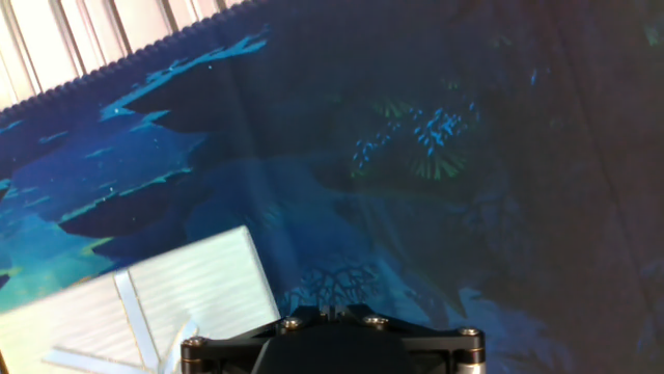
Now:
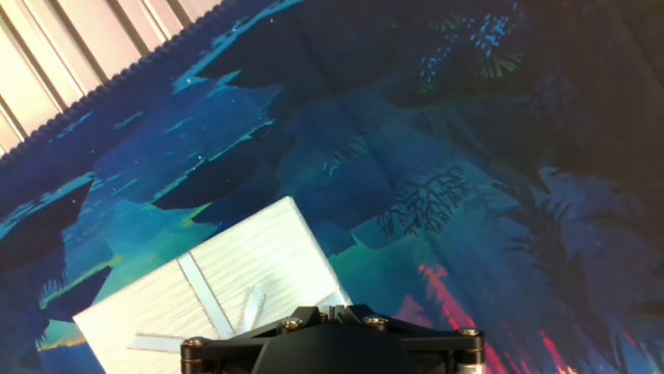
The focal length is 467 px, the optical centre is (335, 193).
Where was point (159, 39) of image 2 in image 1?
[97, 63]
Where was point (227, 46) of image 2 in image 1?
[161, 84]
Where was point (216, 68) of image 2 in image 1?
[145, 103]
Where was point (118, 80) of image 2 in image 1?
[51, 95]
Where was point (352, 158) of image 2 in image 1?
[263, 227]
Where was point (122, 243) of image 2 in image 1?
[24, 256]
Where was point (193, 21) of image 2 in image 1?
[133, 51]
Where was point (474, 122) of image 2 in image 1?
[400, 220]
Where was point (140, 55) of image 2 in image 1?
[76, 75]
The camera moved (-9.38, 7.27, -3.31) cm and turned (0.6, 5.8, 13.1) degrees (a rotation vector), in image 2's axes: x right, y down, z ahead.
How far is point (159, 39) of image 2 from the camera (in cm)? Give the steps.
In image 1: (97, 63)
Lens distortion: small
Corrected for the turn = (97, 63) rotated by (-0.6, -5.8, -13.1) degrees = (10, 127)
Shift in x = 10 - 159 = -149 px
Pixels from centre = 10 - 335 = -325 px
Depth = (focal length * move right - pixels from centre * move ahead) / shift = (467 * (-9.38) - (-325) * (-3.31)) / (-149) = (-4380.46 - 1075.75) / (-149) = -5456.21 / (-149) = 36.6 cm
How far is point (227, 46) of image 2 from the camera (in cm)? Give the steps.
In image 1: (161, 84)
Lens distortion: small
Corrected for the turn = (161, 84) rotated by (-0.6, -5.8, -13.1) degrees = (85, 134)
Shift in x = 85 - 227 = -142 px
Pixels from centre = 85 - 335 = -250 px
Depth = (focal length * move right - pixels from centre * move ahead) / shift = (467 * (-9.38) - (-250) * (-3.31)) / (-142) = (-4380.46 - 827.5) / (-142) = -5207.96 / (-142) = 36.7 cm
